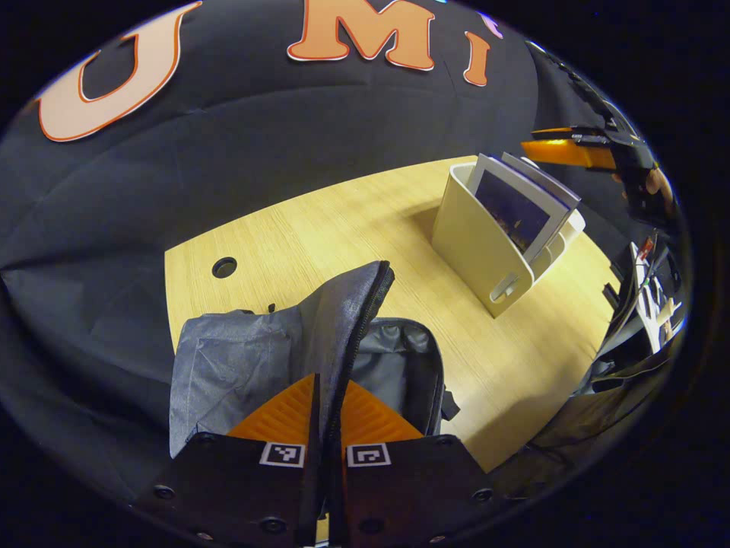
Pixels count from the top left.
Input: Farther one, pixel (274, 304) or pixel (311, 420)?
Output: pixel (274, 304)
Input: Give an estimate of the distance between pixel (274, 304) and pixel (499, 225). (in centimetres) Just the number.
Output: 39.6
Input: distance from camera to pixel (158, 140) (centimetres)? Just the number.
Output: 23.8
